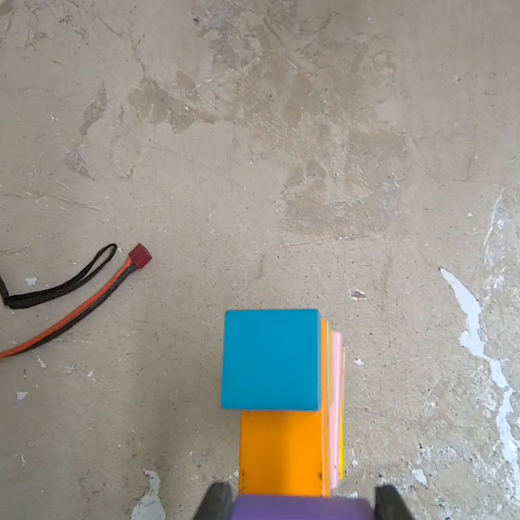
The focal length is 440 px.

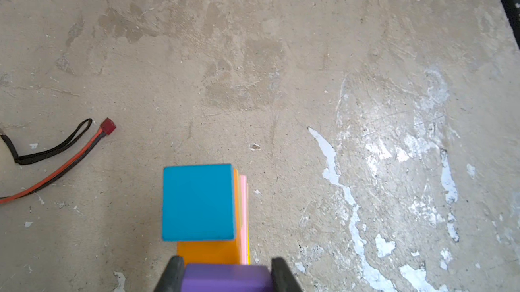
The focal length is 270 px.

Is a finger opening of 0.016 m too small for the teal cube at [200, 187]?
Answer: yes
